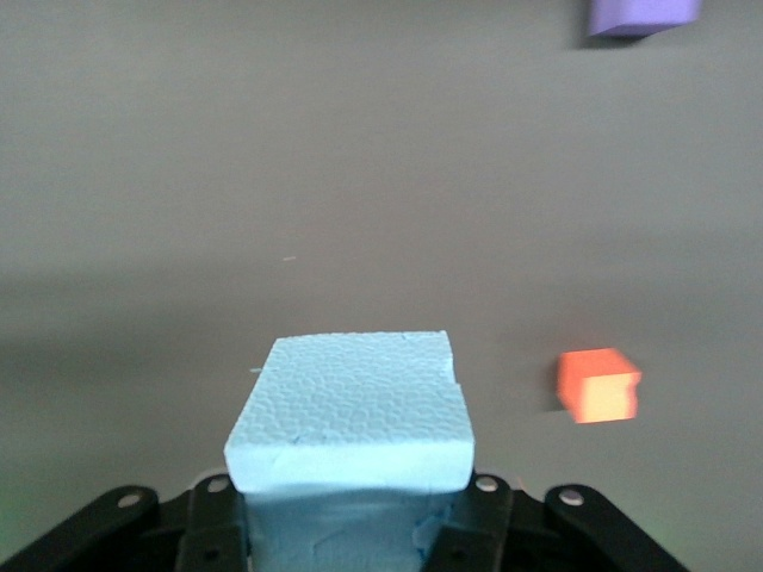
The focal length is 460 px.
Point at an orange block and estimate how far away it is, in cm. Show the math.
Position in the image: (597, 378)
Edge pixels: (596, 349), (602, 421)
Size in the image = √((602 − 596)² + (421 − 349)²) = 72 px
Physical size ≈ 8.5 cm
Distance = focal length × physical size / size in the image = 460 × 8.5 / 72 = 54.3 cm
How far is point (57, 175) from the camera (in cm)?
47.7
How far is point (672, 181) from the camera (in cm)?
50.4
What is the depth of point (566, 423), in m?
0.61
